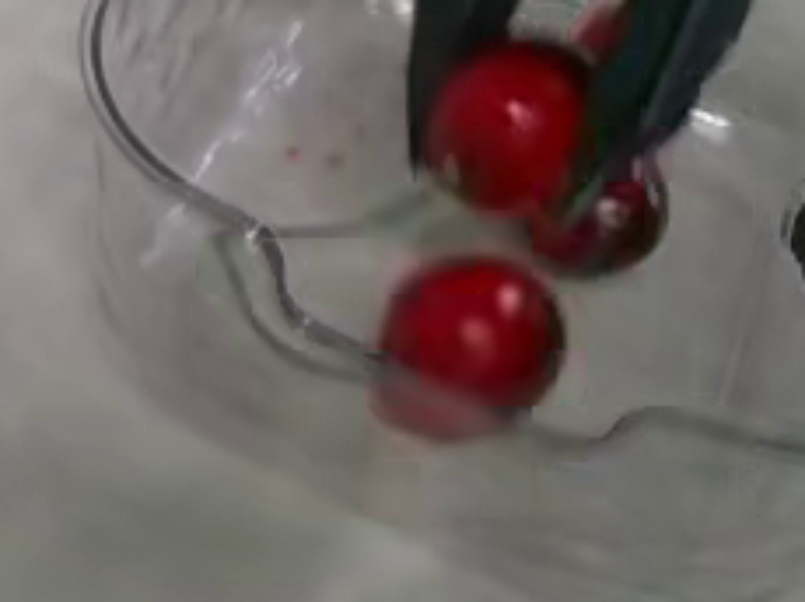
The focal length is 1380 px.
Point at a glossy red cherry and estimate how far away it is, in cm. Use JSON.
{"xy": [470, 327], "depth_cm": 22.1}
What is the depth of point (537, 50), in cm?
23.6
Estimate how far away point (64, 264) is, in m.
0.277
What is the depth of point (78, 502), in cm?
24.5
